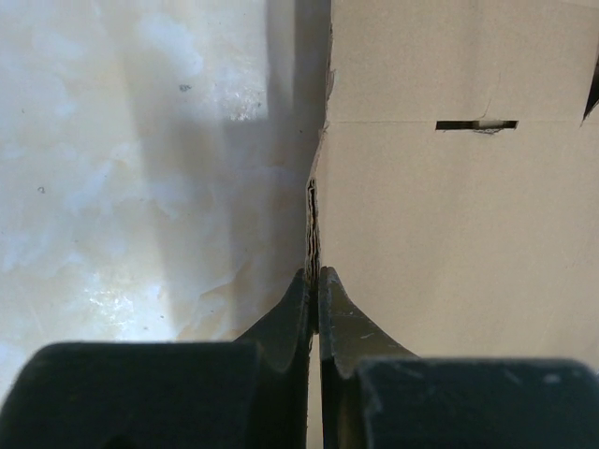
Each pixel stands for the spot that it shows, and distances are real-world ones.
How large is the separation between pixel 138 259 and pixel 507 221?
22.6 centimetres

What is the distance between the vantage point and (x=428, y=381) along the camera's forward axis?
31 millimetres

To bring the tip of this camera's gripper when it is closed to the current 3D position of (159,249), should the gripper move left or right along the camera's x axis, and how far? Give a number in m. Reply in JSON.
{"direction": "left", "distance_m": 0.067}

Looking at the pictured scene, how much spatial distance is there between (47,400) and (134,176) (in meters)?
0.142

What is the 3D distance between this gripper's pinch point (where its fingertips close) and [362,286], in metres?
0.083

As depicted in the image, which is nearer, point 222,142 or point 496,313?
point 222,142

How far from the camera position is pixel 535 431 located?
2.9 cm

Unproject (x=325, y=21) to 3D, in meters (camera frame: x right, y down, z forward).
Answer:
(0.012, -0.092, 0.182)

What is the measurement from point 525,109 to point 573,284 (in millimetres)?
197

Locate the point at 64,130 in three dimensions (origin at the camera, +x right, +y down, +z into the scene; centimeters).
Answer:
(-8.3, -3.3, 14.6)

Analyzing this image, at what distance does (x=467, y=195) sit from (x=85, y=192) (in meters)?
0.198

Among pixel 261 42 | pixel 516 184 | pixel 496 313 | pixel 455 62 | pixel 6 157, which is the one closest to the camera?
pixel 6 157

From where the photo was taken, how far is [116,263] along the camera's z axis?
16.9 centimetres

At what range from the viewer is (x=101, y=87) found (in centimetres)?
14.8

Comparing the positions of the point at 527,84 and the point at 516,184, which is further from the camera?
the point at 516,184

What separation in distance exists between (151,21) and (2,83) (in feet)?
0.174

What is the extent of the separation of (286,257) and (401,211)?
6.7cm

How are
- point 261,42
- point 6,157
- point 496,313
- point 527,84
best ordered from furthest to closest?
point 496,313 → point 527,84 → point 261,42 → point 6,157

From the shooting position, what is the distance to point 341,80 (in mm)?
177

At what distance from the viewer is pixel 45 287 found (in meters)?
0.158

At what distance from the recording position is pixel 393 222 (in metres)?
0.219

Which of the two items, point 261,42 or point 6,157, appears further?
point 261,42

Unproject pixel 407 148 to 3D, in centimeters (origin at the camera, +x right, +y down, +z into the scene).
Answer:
(5.5, -3.9, 20.4)

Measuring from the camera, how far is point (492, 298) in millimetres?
291

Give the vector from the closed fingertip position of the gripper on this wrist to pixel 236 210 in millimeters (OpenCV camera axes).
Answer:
(-36, -26, 39)

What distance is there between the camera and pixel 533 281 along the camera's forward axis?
309 mm

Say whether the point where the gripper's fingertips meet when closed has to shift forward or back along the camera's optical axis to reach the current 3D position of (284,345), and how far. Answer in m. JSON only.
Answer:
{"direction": "back", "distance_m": 0.070}
